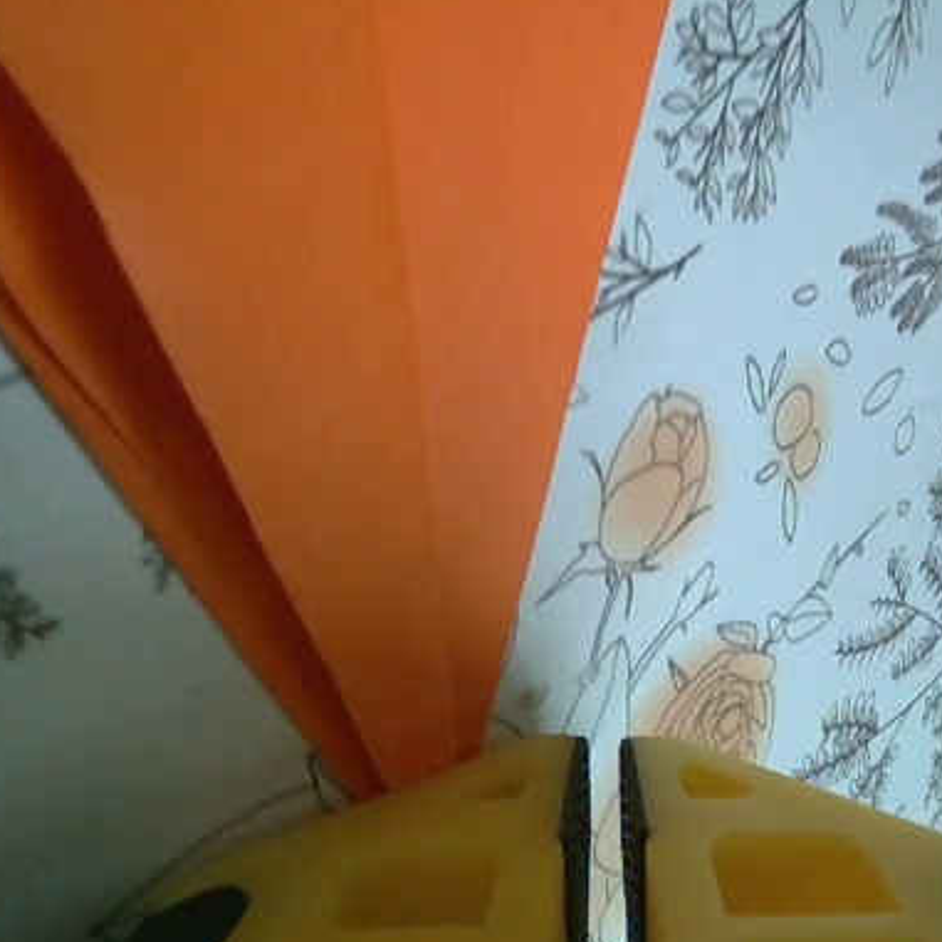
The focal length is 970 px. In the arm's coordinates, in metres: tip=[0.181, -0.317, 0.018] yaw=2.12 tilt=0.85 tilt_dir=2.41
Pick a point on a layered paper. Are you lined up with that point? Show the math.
Layered paper: at (285, 201)
Where the gripper would land if it went straight down: (563, 755)
Gap right in the picture ≈ -0.026 m
Gap up in the picture ≈ 0.056 m
Picture right, in the arm's axes = (cos(yaw), sin(yaw)) = (cos(2.12), sin(2.12)) = (-0.522, 0.853)
Picture up, in the arm's axes = (-sin(yaw), cos(yaw)) = (-0.853, -0.522)
Move = gap right × picture right + gap up × picture up = -0.026 × (-0.522, 0.853) + 0.056 × (-0.853, -0.522) = (-0.034, -0.051) m
Target = tip + move = (0.181, -0.317) + (-0.034, -0.051) = (0.147, -0.368) m
Distance to move = √((-0.034)² + (-0.051)²) = 0.061 m
Lined up (within 0.02 m)? 0.061 ≥ 0.02, so no
